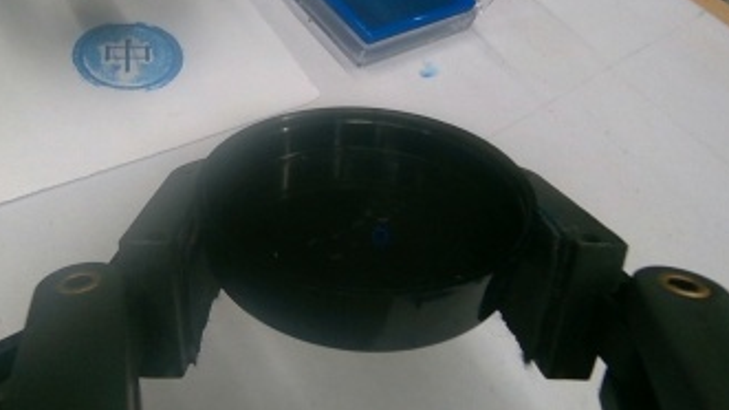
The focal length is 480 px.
### Edge to edge, how wide is the round blue imprint located at [126, 54], in meters? No need to be exact.
0.04

